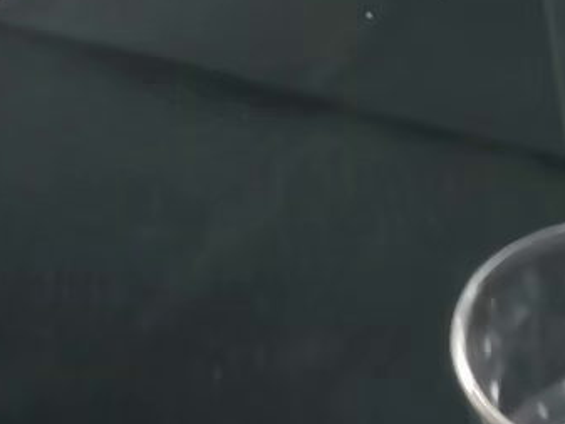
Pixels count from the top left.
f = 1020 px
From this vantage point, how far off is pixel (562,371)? 27.5 centimetres
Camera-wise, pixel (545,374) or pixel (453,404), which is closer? pixel (545,374)
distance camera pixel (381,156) 42.9 centimetres
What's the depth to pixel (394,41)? 48.5 centimetres
